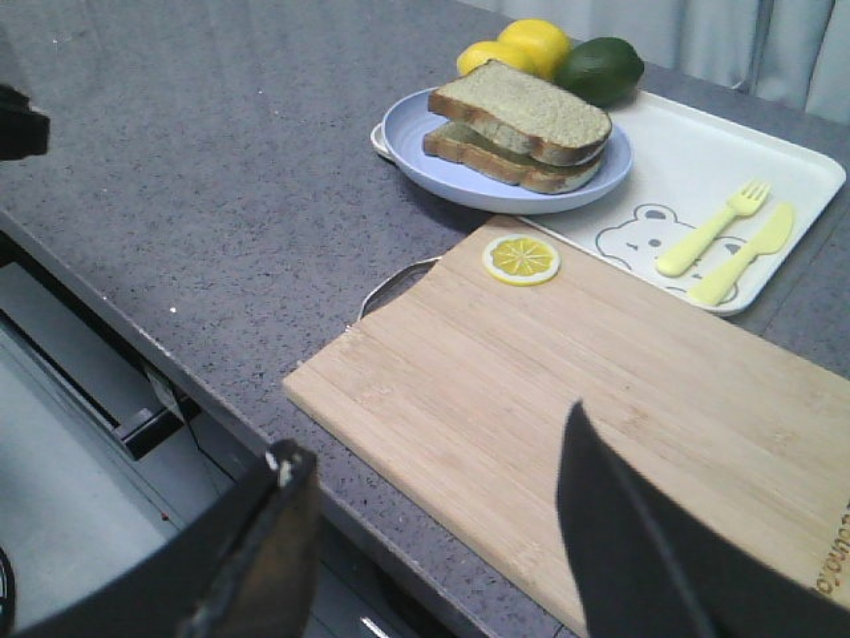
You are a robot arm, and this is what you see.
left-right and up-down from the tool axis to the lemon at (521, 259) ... 7.0 cm right, 7.2 cm down.
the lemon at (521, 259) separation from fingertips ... 39.2 cm.
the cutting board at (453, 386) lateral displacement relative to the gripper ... 1.6 cm right.
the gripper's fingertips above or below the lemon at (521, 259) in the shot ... Below.
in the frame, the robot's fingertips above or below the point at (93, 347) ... Below.
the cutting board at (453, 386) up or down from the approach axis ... Down.
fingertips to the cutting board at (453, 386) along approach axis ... 27.3 cm.
